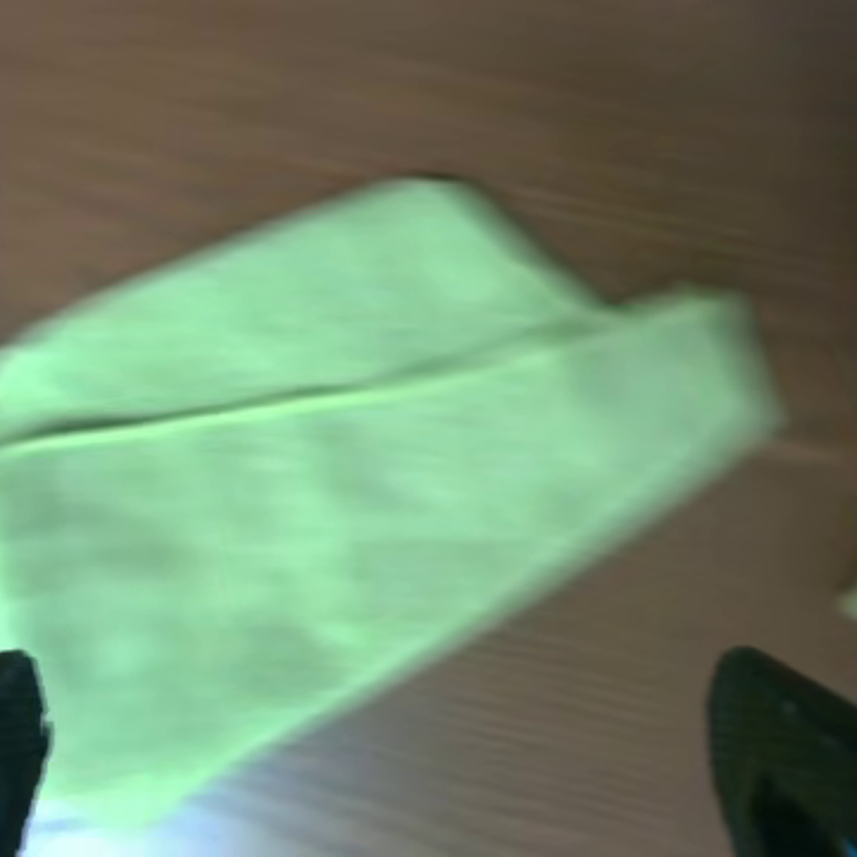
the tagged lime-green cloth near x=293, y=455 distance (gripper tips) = 20.3 centimeters
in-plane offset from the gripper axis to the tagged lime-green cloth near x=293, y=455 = 2.8 centimeters left and 6.2 centimeters down
